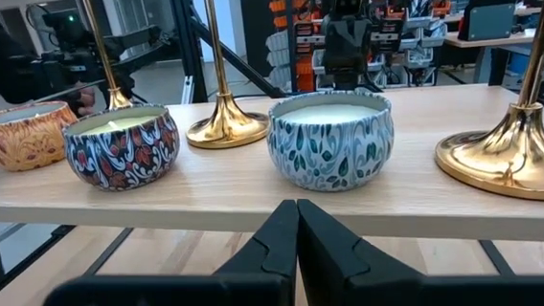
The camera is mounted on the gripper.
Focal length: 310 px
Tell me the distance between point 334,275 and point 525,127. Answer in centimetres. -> 13.7 centimetres
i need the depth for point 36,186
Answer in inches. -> 7.4 inches
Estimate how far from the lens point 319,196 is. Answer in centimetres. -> 14.9 centimetres
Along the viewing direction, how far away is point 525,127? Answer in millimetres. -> 145 millimetres
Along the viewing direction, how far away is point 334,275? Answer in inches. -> 2.5 inches
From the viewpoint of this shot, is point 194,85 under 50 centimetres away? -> No
